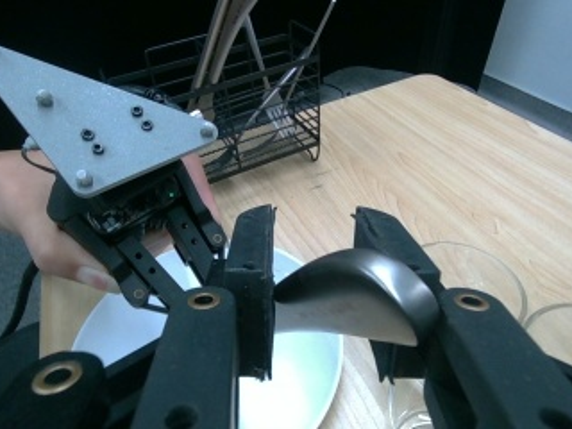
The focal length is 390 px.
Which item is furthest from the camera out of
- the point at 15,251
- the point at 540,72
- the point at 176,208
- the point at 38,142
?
the point at 540,72

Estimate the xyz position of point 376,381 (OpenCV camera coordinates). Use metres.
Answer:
(0.064, 0.119, 0.277)

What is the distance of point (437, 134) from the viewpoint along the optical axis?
19.68 inches

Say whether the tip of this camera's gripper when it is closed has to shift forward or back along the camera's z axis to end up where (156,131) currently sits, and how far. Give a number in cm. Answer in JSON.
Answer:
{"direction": "forward", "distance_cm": 5.6}

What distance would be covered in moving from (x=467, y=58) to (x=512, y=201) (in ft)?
4.25

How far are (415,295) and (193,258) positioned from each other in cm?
16.2

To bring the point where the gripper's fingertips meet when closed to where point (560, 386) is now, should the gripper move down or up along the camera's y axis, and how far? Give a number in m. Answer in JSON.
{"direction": "down", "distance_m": 0.016}

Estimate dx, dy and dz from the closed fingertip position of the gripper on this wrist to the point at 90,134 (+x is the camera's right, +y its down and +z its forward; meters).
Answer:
(-0.088, -0.040, 0.047)

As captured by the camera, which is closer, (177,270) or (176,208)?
(176,208)

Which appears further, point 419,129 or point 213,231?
point 419,129

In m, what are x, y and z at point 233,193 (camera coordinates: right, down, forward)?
(-0.061, -0.024, 0.447)

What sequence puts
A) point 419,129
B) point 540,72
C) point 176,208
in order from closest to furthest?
point 176,208, point 419,129, point 540,72

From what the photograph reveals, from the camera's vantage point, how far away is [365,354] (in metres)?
0.29

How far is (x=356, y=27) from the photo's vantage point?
165.1 centimetres

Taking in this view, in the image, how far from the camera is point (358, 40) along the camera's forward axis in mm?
1692

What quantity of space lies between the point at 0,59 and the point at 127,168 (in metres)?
0.06

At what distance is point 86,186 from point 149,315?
0.19 meters

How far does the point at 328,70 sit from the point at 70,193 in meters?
1.69

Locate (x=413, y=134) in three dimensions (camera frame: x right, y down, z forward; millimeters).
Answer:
(165, -103, 504)

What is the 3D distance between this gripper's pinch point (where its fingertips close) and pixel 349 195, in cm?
32.2

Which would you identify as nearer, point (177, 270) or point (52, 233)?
point (52, 233)

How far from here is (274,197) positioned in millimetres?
437

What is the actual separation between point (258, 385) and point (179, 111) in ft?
0.65

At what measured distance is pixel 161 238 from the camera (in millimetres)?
221

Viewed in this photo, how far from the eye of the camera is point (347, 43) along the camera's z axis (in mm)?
1678

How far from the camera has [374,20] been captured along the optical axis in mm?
1654

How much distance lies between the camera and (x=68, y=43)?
1.17 meters
